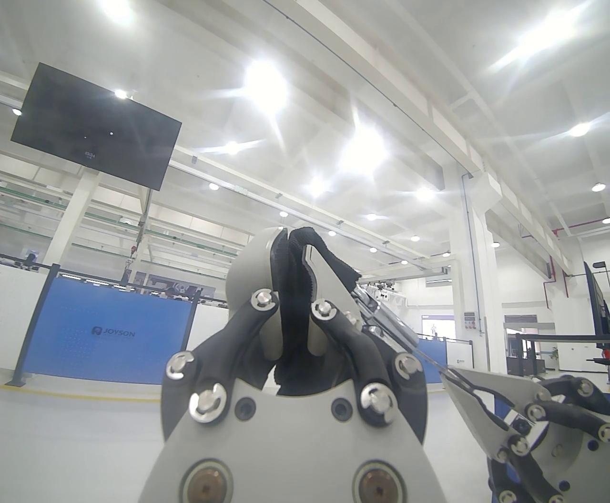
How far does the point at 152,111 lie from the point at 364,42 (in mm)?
3289

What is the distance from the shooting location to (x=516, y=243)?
23.939 feet

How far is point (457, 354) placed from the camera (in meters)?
5.46

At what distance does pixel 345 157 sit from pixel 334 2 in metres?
2.62

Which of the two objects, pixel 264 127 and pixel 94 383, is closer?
pixel 94 383

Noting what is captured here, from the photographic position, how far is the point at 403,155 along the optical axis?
5.01 metres

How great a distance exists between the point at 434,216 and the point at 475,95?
3194 mm

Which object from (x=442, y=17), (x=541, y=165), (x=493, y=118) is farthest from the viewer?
(x=541, y=165)

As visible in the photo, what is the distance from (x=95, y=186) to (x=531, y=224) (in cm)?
989.5

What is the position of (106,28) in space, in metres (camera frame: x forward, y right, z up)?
(3.329, -3.144, 3.707)

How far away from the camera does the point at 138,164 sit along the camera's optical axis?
235.4 cm

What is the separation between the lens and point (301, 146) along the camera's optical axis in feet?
16.37

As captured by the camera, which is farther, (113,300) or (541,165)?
(541,165)

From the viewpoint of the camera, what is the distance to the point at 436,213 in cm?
637.8

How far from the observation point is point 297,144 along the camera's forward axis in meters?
4.94

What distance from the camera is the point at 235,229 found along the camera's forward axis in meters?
7.59

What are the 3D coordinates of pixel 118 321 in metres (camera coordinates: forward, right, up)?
(2.396, -1.925, -0.765)
